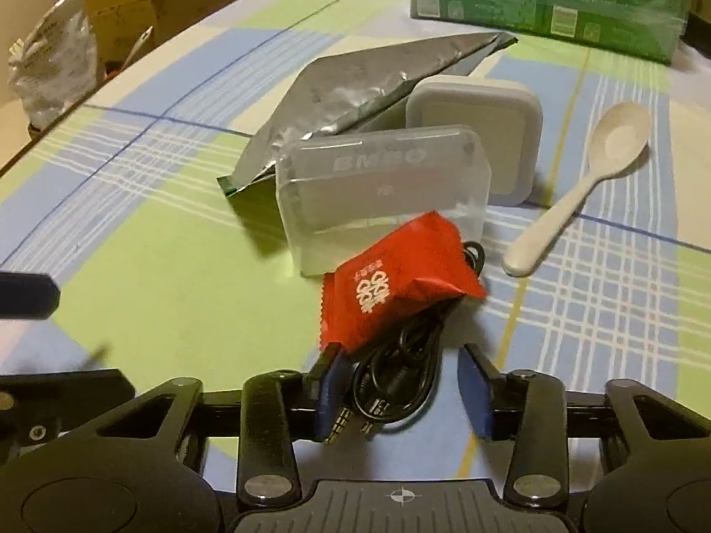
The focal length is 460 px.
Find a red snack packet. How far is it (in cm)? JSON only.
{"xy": [397, 288], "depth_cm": 15.3}
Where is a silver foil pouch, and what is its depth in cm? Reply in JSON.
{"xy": [354, 89], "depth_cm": 21.3}
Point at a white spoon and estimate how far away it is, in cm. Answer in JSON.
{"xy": [586, 182], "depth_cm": 23.1}
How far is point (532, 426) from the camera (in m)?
0.077
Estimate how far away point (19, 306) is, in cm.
12.2
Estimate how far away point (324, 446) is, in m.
0.144
